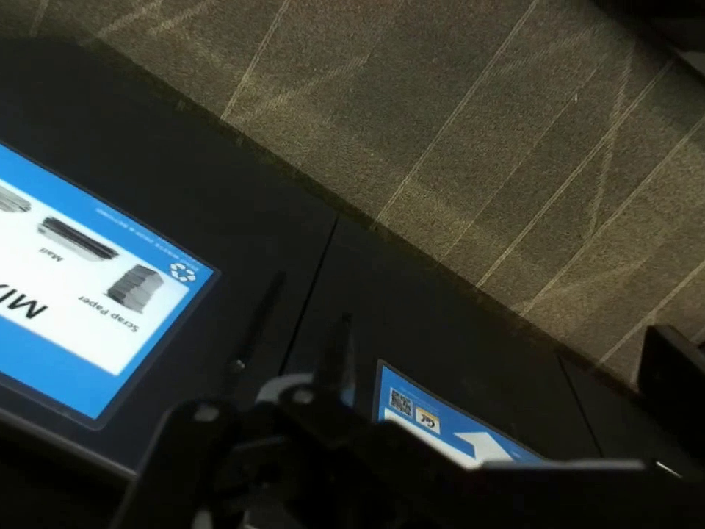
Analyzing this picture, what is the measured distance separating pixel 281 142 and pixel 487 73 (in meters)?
0.349

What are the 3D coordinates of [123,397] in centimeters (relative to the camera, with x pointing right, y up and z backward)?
(-14.6, -8.5, -36.0)

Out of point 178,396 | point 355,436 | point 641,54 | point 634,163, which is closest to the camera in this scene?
point 355,436

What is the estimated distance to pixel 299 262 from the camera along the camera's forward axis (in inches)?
25.37

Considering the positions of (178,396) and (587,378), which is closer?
(178,396)

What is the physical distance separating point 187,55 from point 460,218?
0.512 m

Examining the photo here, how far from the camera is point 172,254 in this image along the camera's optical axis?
1.675 feet

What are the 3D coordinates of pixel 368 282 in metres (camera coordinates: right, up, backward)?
(0.021, -0.024, -0.711)

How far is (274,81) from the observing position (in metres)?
0.869

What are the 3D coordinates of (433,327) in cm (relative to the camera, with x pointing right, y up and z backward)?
(10.9, -8.4, -71.5)

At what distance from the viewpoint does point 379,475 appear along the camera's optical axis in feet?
0.275

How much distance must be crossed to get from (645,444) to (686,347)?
0.827 metres

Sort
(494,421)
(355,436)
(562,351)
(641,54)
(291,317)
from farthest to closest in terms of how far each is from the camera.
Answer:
1. (562,351)
2. (641,54)
3. (494,421)
4. (291,317)
5. (355,436)

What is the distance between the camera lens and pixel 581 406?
0.795 meters

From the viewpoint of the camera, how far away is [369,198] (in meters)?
0.928

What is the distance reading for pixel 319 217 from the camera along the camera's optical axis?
2.617ft

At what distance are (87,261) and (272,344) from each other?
0.533ft

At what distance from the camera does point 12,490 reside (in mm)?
308

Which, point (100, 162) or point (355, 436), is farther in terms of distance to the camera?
point (100, 162)

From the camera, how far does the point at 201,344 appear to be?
0.438 meters

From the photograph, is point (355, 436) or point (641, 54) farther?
point (641, 54)

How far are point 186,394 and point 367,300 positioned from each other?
0.312 m

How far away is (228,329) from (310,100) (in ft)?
1.689
